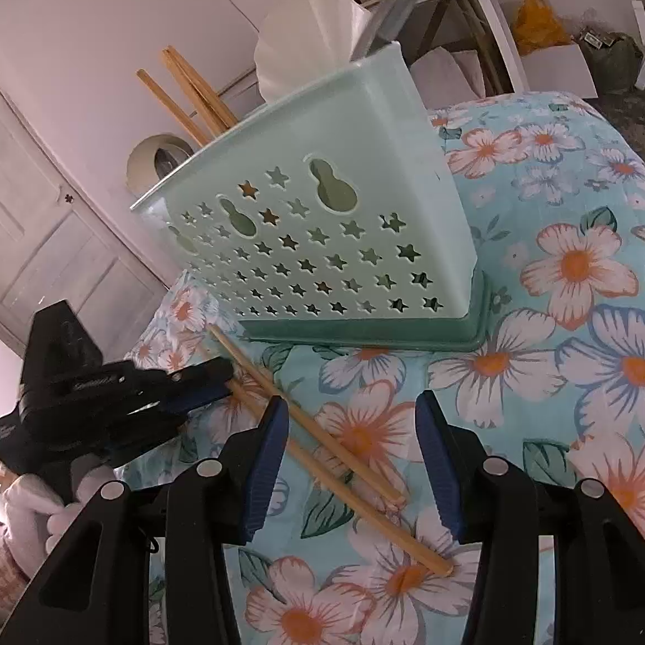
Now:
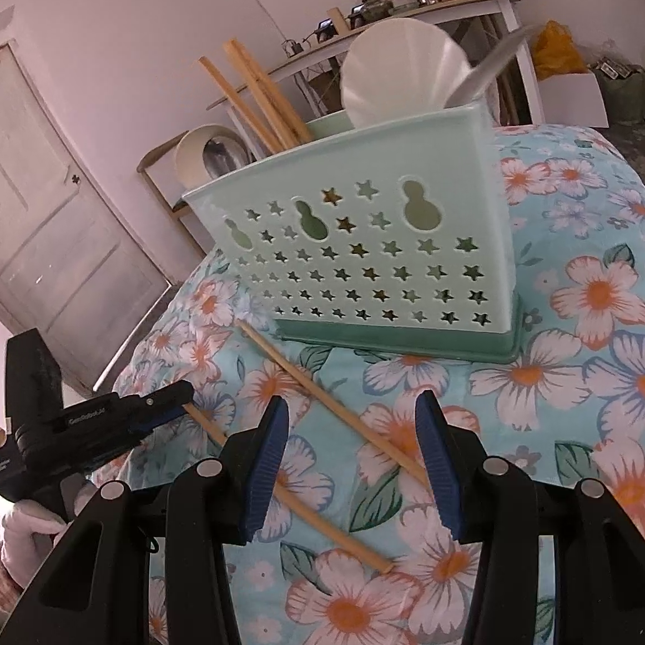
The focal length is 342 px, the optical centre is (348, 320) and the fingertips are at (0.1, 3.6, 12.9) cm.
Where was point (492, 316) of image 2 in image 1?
[442, 300]
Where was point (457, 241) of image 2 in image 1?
[381, 219]
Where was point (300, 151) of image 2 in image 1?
[211, 147]
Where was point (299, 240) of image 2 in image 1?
[234, 239]
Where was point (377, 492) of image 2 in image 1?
[329, 497]
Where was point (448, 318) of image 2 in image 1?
[396, 305]
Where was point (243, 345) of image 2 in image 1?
[213, 349]
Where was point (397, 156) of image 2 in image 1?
[298, 135]
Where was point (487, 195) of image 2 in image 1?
[402, 162]
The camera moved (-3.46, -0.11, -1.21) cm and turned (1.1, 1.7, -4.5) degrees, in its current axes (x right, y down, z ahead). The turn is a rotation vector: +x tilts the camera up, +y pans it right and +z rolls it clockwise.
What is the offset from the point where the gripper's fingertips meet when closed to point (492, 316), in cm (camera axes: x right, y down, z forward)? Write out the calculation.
Same point in image 1: (442, 300)
Lens distortion: too large to triangulate
Depth by eye ≈ 16.4 cm
Right of the camera ≈ 7.3 cm
Down from the camera ≈ -0.2 cm
Offset = (right, down, depth) - fingertips = (7.3, -0.2, 16.4) - (0.1, 3.6, 12.9) = (7.2, -3.8, 3.5) cm
Between the fingers? no
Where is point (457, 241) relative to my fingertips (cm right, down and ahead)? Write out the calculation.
Same point in image 1: (381, 219)
Lens distortion: small
Without the rotation = (381, 219) rotated by (-1.1, -1.7, 4.5) degrees = (378, 229)
Shift in x = 378 - 457 = -79 px
Pixels from centre = 378 - 348 = 30 px
Depth = (focal length × move right - pixels from centre × move ahead) / shift = (342 × (-3.46) - 30 × (-1.21)) / (-79) = (-1183.32 - (-36.3)) / (-79) = -1147.02 / (-79) = 14.5 cm
Right of the camera ≈ 4.9 cm
Down from the camera ≈ -3.5 cm
Offset = (right, down, depth) - fingertips = (4.9, -3.5, 14.5) - (0.1, 3.6, 12.9) = (4.8, -7.1, 1.6) cm
Between the fingers? no
